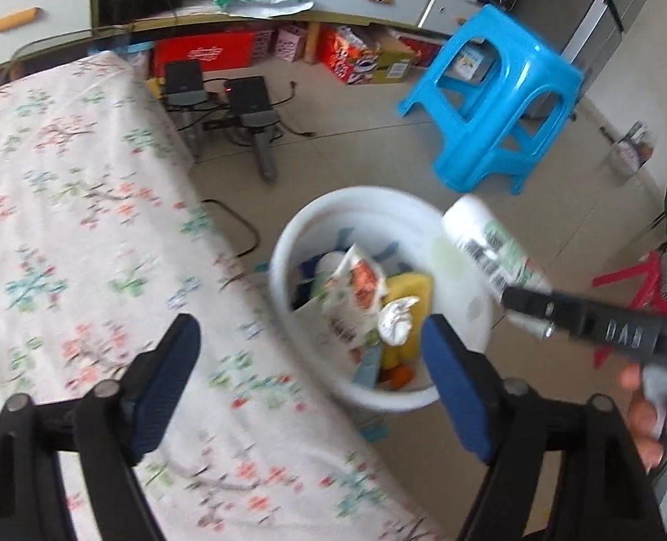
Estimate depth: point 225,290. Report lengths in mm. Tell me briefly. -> The depth is 201 mm.
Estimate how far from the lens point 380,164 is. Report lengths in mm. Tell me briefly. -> It's roughly 812 mm from the lens.
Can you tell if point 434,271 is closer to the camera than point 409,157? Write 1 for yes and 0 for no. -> 1
